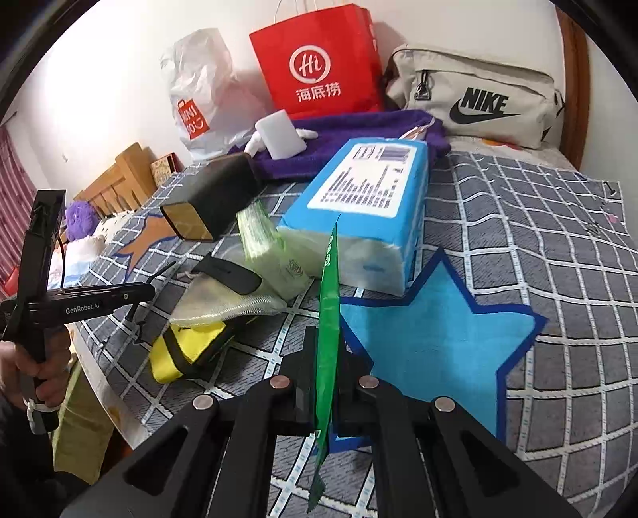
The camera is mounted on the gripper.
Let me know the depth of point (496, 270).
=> 0.159 meters
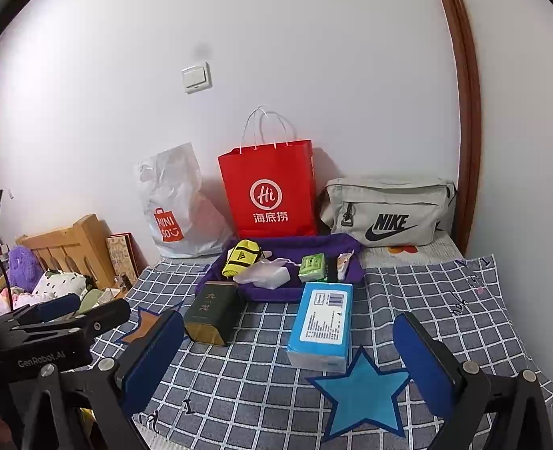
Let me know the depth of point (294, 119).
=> 0.657 meters
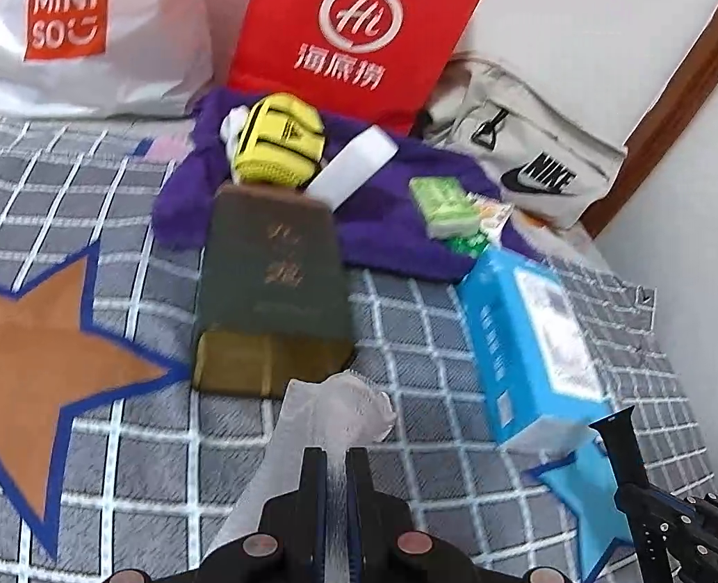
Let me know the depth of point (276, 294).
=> 0.208 meters
